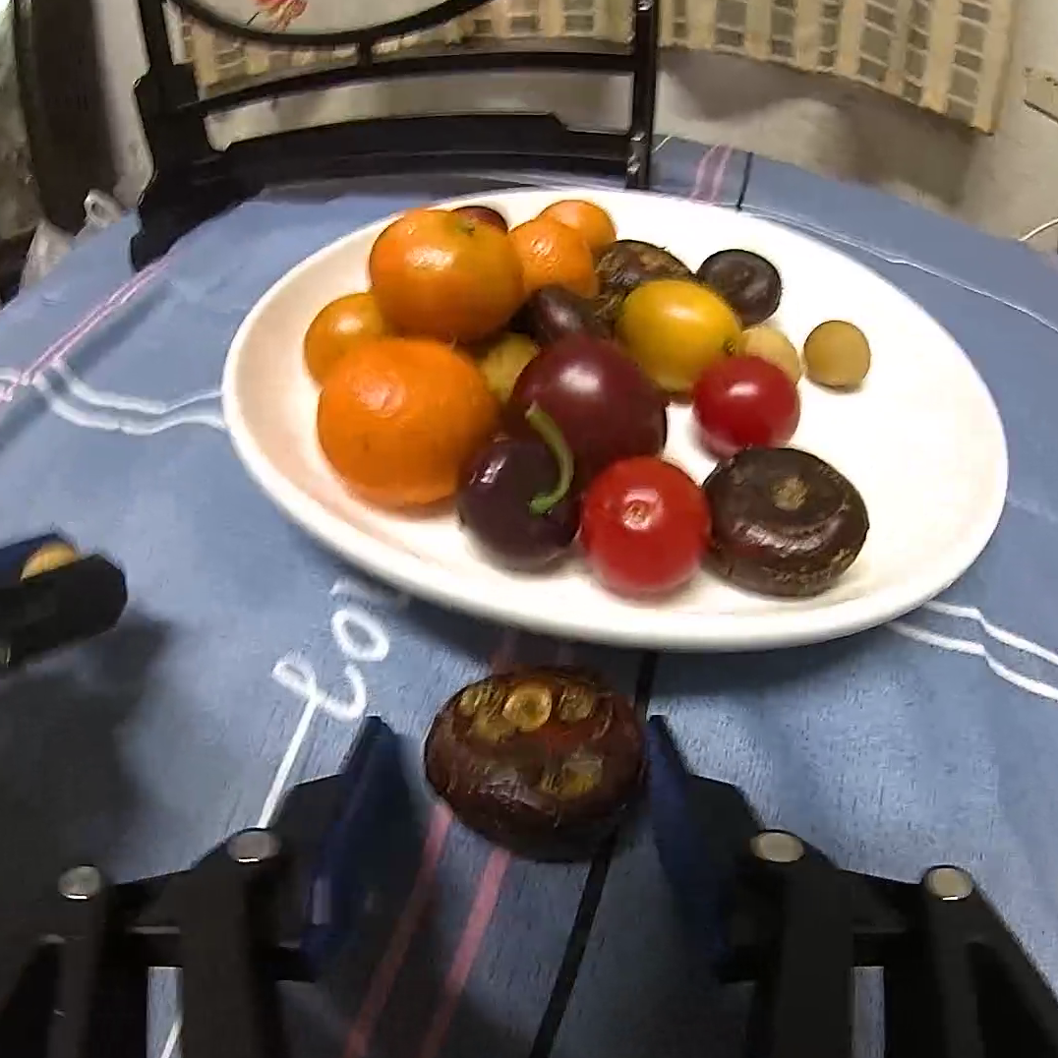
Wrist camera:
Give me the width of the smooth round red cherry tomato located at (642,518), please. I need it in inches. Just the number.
1
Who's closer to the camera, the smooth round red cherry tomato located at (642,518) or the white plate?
smooth round red cherry tomato
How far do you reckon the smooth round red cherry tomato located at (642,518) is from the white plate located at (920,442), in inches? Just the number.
5
